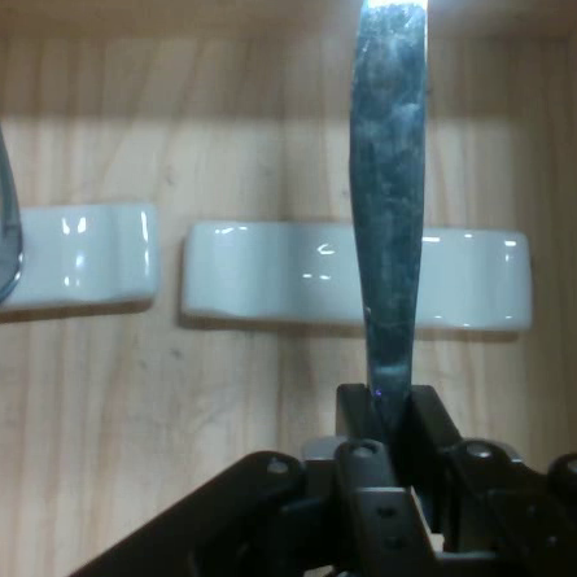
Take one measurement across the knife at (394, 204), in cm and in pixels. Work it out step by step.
Physical size ~ 1.5 cm
Opposite edges: (351, 203), (422, 205)
Size in the image = sqrt((422 - 351)**2 + (205 - 203)**2) = 71 px
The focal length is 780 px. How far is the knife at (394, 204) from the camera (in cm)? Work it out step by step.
Depth = focal length * physical size / size in the image = 780 * 1.5 / 71 = 16.5 cm
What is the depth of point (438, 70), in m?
0.275
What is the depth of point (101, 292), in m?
0.248
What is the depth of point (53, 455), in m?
0.247
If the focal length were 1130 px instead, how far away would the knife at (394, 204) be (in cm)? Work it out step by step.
Depth = focal length * physical size / size in the image = 1130 * 1.5 / 71 = 23.9 cm
